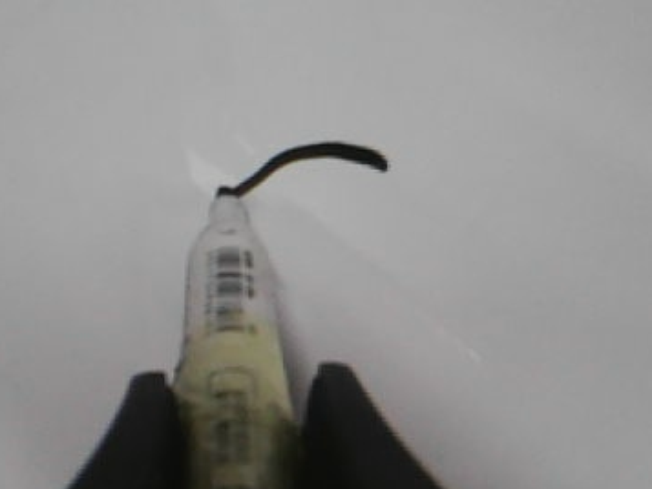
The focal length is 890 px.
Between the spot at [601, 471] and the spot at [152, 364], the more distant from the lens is the spot at [152, 364].
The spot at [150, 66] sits 7.5 inches from the camera.
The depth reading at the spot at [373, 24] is 6.7 inches.
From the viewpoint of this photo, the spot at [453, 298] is 6.4 inches away.
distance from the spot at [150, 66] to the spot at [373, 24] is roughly 2.0 inches
